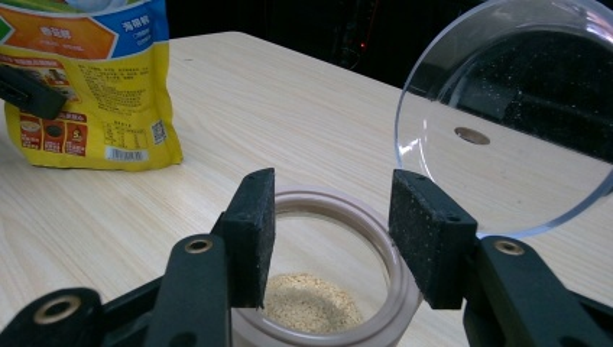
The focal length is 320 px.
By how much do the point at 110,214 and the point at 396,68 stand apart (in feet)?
6.342

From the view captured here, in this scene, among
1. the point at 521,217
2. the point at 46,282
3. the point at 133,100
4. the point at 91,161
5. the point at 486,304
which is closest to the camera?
the point at 486,304

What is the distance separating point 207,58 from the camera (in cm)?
53.8

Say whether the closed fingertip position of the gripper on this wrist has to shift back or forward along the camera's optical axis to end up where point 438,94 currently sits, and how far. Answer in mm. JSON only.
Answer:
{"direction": "forward", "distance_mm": 22}

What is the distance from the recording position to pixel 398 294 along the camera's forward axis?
0.090 metres

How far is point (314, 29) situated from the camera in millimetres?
1863

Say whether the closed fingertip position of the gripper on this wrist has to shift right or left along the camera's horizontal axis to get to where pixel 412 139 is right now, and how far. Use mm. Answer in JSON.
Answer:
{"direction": "right", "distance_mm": 39}

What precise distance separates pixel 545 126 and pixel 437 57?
1.87 inches

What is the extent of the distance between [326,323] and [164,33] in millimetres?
221

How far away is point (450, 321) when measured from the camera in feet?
0.682

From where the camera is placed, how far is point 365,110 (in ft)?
1.506

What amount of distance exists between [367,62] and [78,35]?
6.583 feet

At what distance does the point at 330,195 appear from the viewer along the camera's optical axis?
137 mm

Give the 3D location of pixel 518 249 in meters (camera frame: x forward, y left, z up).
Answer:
(0.068, -0.046, -0.017)

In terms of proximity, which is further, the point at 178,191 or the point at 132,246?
the point at 178,191

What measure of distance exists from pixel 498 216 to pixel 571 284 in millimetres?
213

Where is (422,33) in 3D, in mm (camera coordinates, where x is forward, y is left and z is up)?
(1732, -648, 771)

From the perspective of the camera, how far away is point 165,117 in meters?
0.265

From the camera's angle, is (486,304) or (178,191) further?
(178,191)

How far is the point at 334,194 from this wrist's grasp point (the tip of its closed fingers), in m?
0.025

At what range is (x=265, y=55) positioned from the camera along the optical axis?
0.593m

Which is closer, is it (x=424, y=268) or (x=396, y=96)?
(x=424, y=268)

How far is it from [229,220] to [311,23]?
1.978m

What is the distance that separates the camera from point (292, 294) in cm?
16.8

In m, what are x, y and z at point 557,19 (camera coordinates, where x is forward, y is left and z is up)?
(0.097, -0.078, 0.048)

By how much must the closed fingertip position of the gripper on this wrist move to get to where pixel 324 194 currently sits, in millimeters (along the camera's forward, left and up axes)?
(26, 1, -3)

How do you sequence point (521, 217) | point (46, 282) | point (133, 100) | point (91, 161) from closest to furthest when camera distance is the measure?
point (521, 217)
point (46, 282)
point (133, 100)
point (91, 161)
